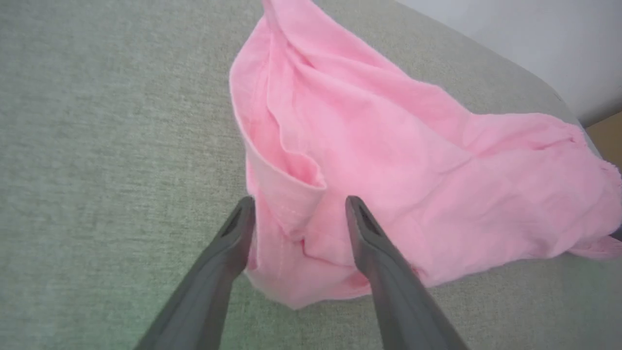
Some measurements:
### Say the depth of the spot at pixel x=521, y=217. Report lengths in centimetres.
14.4

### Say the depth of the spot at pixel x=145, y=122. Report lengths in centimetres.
11.3

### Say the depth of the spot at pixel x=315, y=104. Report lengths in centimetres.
13.8

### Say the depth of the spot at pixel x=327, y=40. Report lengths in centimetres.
14.8

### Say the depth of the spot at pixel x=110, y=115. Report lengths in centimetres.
10.9

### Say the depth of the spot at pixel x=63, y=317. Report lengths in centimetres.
8.2

